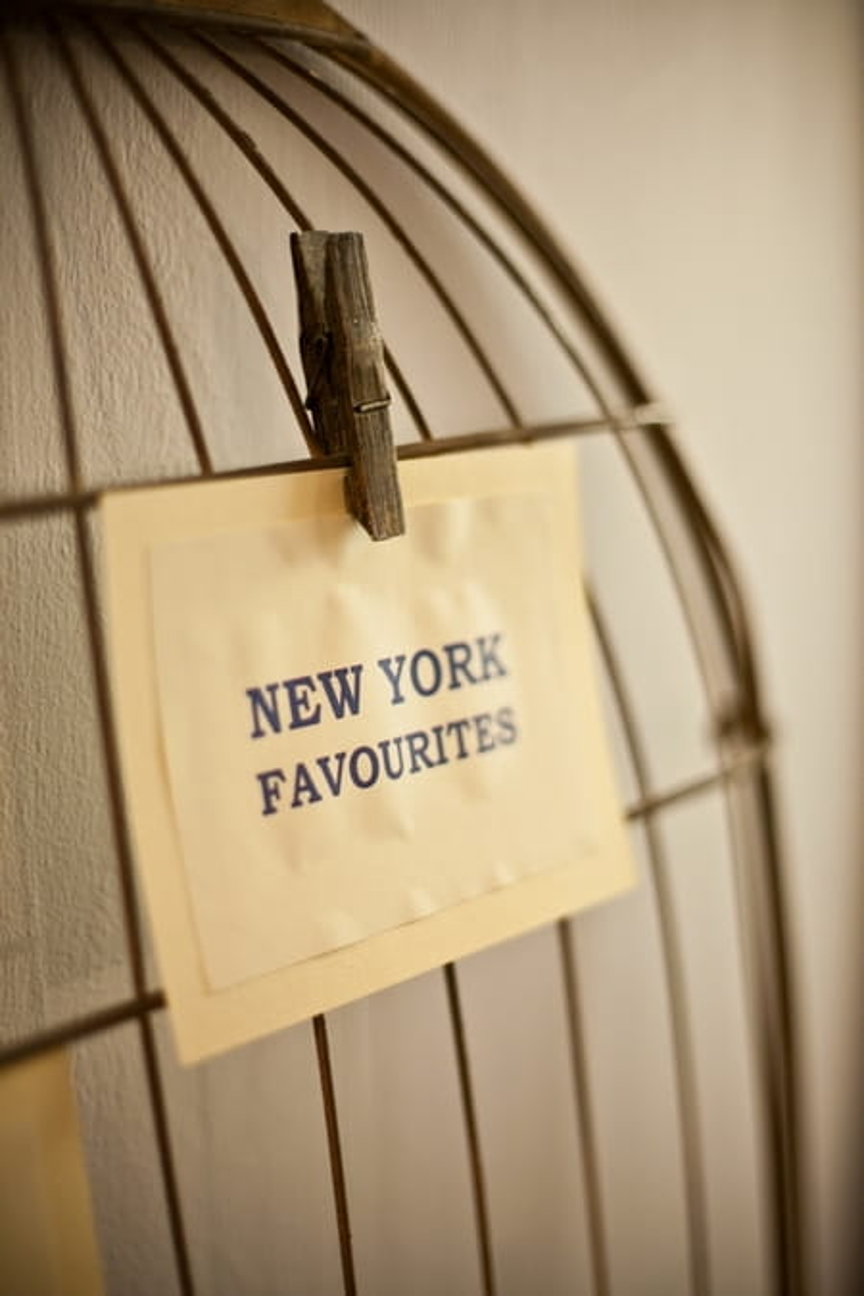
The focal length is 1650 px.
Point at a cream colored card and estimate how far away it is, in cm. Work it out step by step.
Pixel: (356, 728)
Edges: (258, 1033), (436, 457)
Size in the image = sqrt((436 - 258)^2 + (1033 - 457)^2) = 603 px
Real size: about 13.7 cm
Depth = focal length * real size / size in the image = 1650 * 13.7 / 603 = 37.5 cm
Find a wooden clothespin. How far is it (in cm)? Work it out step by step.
Pixel: (346, 373)
Edges: (319, 231), (381, 538)
Size in the image = sqrt((381 - 319)^2 + (538 - 231)^2) = 313 px
Real size: about 6.9 cm
Depth = focal length * real size / size in the image = 1650 * 6.9 / 313 = 36.4 cm
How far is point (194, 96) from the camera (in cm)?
38.5
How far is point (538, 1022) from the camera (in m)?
0.47
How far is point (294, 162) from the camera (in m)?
0.41
